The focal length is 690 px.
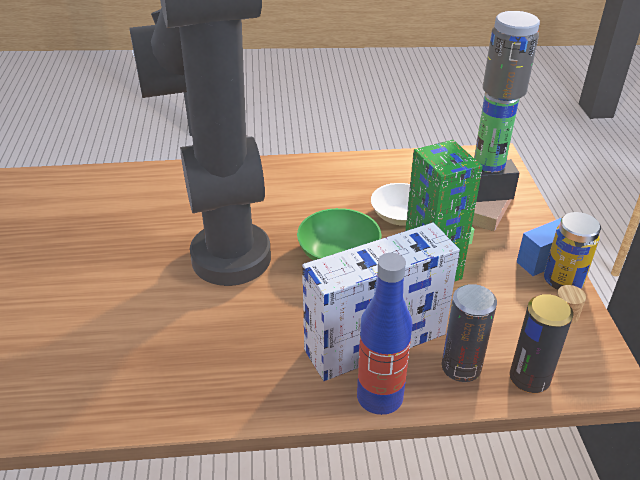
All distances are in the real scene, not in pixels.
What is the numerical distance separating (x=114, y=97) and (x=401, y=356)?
294.6 cm

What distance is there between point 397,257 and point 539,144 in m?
2.52

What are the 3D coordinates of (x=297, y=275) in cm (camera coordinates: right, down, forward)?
(-3.5, 5.5, 106.6)

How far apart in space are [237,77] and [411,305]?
36.1cm

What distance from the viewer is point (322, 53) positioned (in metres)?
3.79

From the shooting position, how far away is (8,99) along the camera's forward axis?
3.39 meters

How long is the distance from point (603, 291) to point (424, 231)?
1685mm

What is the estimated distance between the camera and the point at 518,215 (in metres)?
1.18

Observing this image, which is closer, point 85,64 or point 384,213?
point 384,213

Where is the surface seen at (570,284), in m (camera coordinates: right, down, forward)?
(0.370, 0.066, 1.020)

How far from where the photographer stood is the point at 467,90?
3458 mm

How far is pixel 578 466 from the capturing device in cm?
183.9

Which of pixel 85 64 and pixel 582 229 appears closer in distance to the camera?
pixel 582 229

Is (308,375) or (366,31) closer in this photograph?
(308,375)

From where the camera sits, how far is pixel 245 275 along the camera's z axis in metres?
1.04

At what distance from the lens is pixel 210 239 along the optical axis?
1.03 m

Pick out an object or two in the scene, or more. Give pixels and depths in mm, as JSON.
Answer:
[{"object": "bowl", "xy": [336, 232], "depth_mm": 1133}, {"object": "box", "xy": [354, 286], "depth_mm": 821}]

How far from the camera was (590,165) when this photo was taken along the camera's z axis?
2941 millimetres
